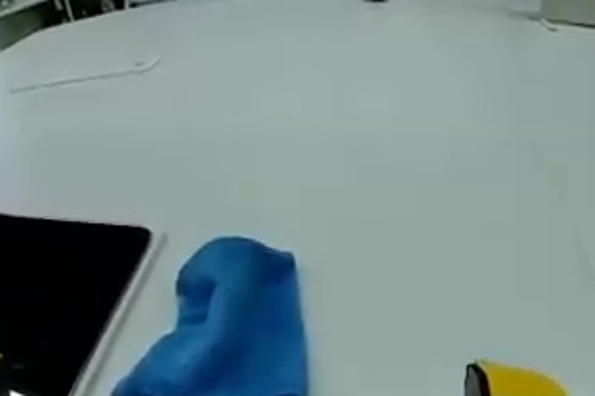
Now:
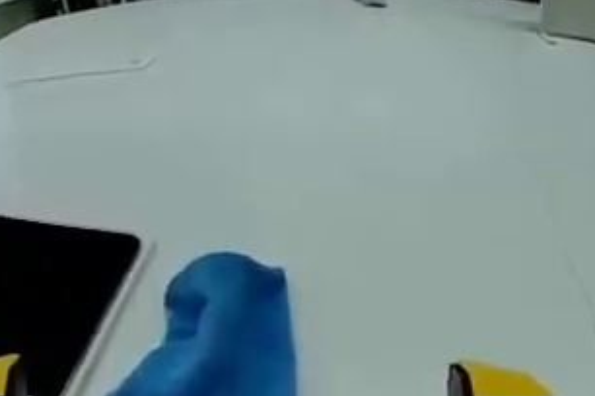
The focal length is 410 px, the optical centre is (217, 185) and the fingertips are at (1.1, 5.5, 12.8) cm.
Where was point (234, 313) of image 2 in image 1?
[243, 294]
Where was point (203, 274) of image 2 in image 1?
[212, 259]
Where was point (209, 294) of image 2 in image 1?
[218, 277]
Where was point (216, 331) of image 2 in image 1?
[226, 313]
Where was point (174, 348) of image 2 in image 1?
[185, 333]
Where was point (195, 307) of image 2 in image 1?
[205, 292]
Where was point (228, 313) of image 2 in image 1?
[237, 295]
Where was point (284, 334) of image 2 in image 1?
[294, 315]
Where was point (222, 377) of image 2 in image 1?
[233, 359]
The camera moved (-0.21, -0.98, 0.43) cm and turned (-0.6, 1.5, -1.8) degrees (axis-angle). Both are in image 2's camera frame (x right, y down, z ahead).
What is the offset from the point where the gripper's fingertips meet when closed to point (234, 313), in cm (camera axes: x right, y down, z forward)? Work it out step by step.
In image 1: (243, 294)
Lens distortion: too large to triangulate
Estimated depth ≈ 19.5 cm
Right of the camera ≈ 0.8 cm
Down from the camera ≈ 6.3 cm
From the fingertips = (right, down, depth) − fingertips = (0.8, 6.3, 19.5) − (1.1, 5.5, 12.8) = (-0.3, 0.8, 6.7) cm
Is that point where the fingertips would close? no
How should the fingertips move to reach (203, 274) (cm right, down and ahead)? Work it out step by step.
In image 1: (212, 259)
Lens distortion: small
Without the rotation = (212, 259) rotated by (0.6, -1.5, 1.8) degrees = (199, 254)
Parallax in y = 254 − 274 = -20 px
Pixels from centre = 254 − 185 = 69 px
Depth = (focal length × move down − pixels from centre × move ahead) ÷ parallax = (410 × (-0.98) − 69 × 0.43) ÷ (-20) = (-401.8 − 29.67) ÷ (-20) = -431.47 ÷ (-20) = 21.6 cm
Right of the camera = (x − centre x) × depth ÷ focal length = (203 − 217) × 21.6 ÷ 410 = -0.7 cm
Down from the camera = (y − centre y) × depth ÷ focal length = (274 − 185) × 21.6 ÷ 410 = 4.7 cm
From the fingertips = (right, down, depth) − fingertips = (-0.7, 4.7, 21.6) − (1.1, 5.5, 12.8) = (-1.8, -0.8, 8.8) cm
Is that point where the fingertips would close? no
